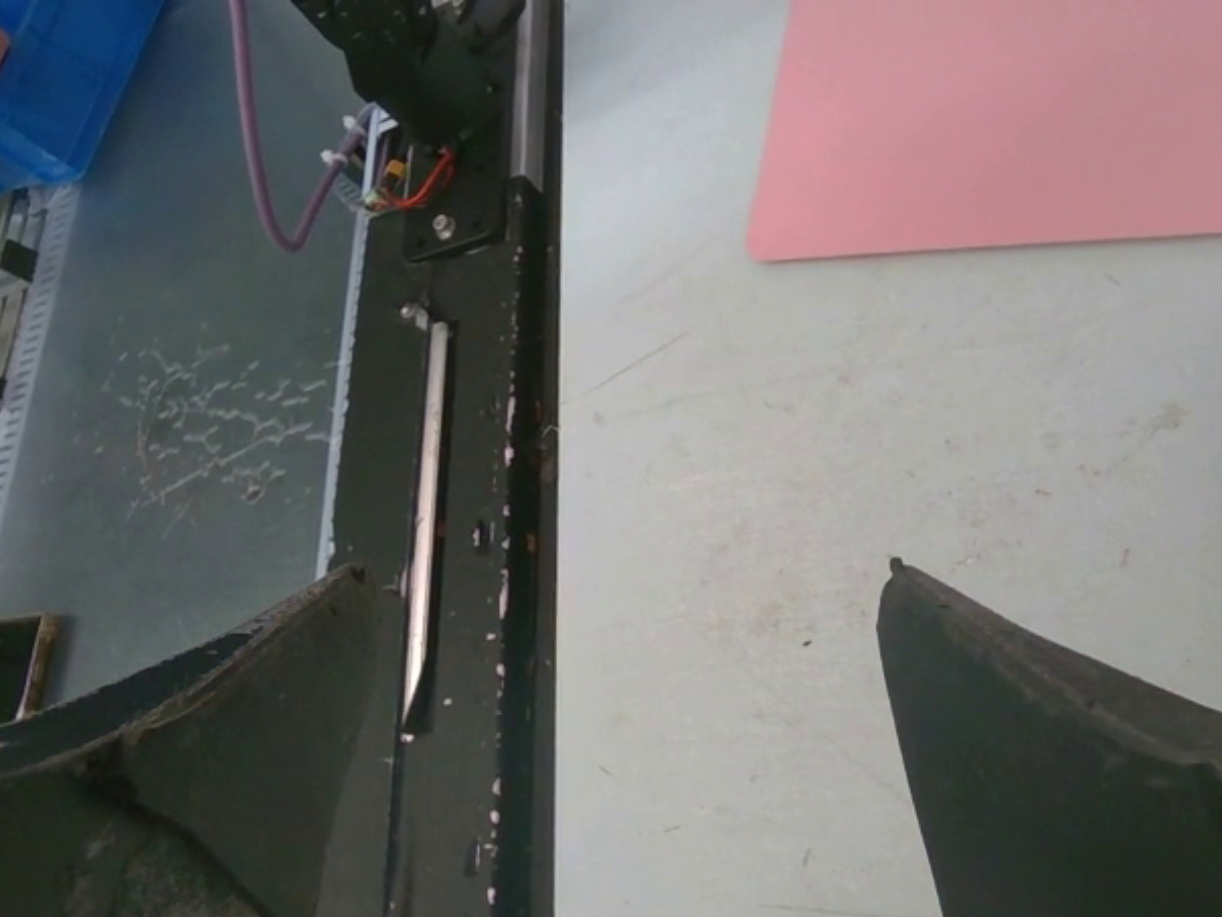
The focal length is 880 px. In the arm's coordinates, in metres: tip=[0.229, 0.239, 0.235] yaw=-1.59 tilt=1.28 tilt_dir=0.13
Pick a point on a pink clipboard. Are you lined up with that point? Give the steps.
Pink clipboard: at (996, 122)
Going straight down, the gripper lands at: (877, 707)
Error right in the image ≈ 0.078 m
Error up in the image ≈ 0.253 m
Image right, in the arm's axes = (cos(yaw), sin(yaw)) = (cos(-1.59), sin(-1.59)) = (-0.019, -1.000)
Image up, in the arm's axes = (-sin(yaw), cos(yaw)) = (1.000, -0.019)
Move = error right × image right + error up × image up = 0.078 × (-0.019, -1.000) + 0.253 × (1.000, -0.019) = (0.252, -0.083) m
New position = tip + move = (0.229, 0.239) + (0.252, -0.083) = (0.481, 0.156) m
Length of the move = √(0.252² + (-0.083)²) = 0.265 m
Lined up (within 0.02 m)? 0.265 ≥ 0.02, so no
